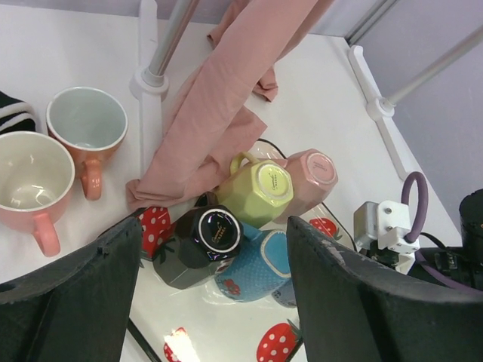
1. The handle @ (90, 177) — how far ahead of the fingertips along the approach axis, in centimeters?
13.8 centimeters
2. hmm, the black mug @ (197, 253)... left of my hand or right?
Left
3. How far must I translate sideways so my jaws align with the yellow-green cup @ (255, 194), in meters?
0.047 meters right
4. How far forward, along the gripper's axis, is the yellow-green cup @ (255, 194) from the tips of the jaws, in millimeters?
147 millimeters
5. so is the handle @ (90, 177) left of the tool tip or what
Yes
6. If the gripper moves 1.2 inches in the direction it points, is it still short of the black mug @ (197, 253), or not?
Yes
